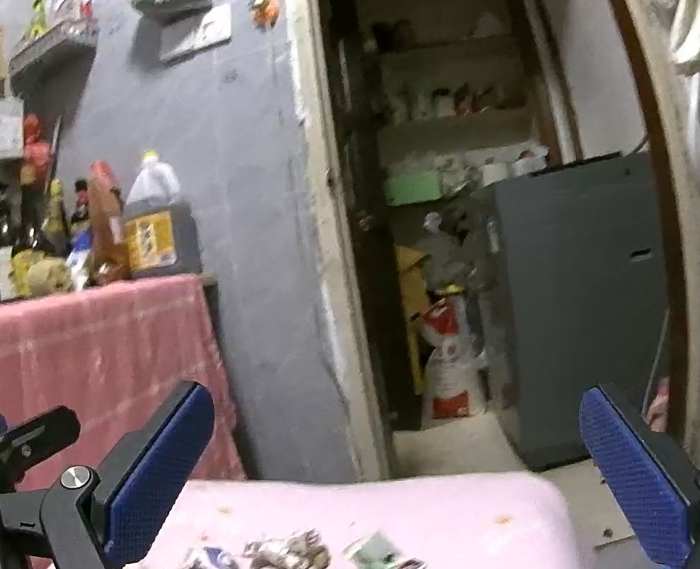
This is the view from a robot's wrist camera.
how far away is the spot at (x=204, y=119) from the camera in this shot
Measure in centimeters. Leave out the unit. 77.3
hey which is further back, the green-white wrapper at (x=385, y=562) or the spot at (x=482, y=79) spot at (x=482, y=79)
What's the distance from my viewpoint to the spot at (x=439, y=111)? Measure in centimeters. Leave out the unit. 189.9
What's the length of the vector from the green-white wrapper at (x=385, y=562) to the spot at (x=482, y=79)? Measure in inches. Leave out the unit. 80.5
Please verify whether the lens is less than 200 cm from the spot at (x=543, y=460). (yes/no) Yes.
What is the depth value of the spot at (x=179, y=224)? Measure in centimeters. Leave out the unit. 74.6
